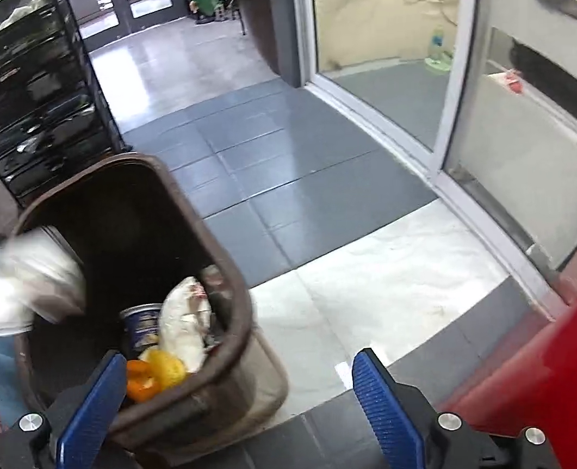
I want to know how far the point at x=133, y=83 is from the camera.
Answer: Roughly 207.3 cm.
For the point at x=253, y=241 and the point at x=428, y=381, which is farther from the camera?
Answer: It's the point at x=253, y=241.
What's the distance between the point at x=133, y=83 and the point at x=253, y=241?
Answer: Around 189.2 cm.
distance camera the point at x=272, y=51
Answer: I'd estimate 169.3 cm.
Find the depth of the point at x=126, y=270.
Answer: Somewhere near 45.9 cm.
For this image, determine the depth of the point at x=322, y=228.
Answer: The depth is 95.7 cm.
If I drew a straight line from the point at x=87, y=351 to the point at x=272, y=51, how long would it be?
Answer: ~179.0 cm
Where along the depth axis is the point at x=87, y=351, counting from the camera?
Answer: The camera is 37.4 cm from the point at x=87, y=351.
